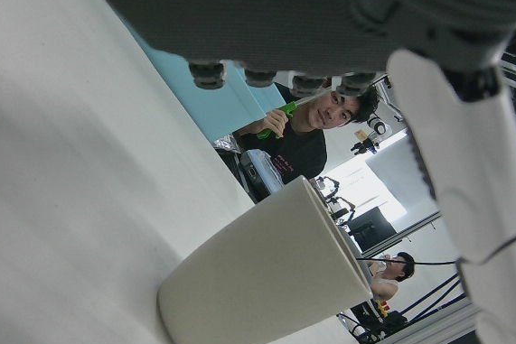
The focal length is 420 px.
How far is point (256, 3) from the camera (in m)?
0.077
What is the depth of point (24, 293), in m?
0.157
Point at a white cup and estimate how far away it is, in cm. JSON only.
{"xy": [278, 271], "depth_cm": 20.7}
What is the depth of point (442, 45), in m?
0.070
